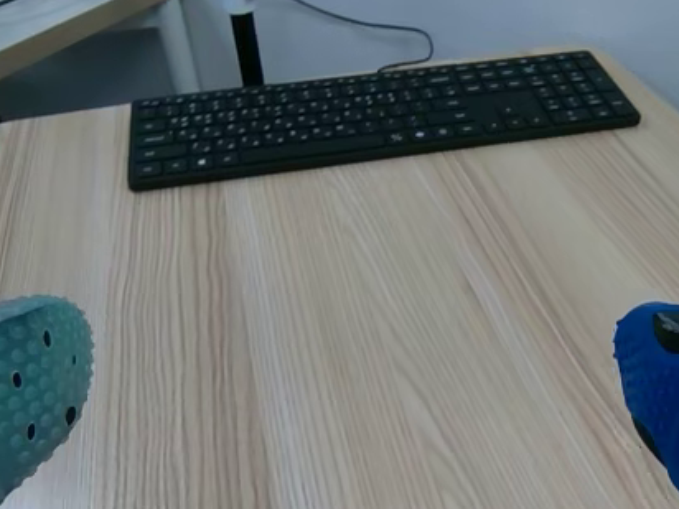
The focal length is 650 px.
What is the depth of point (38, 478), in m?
0.313
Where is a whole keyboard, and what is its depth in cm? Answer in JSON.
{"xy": [373, 116], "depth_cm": 53.2}
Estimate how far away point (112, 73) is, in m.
0.880
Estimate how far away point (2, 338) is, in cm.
8.8
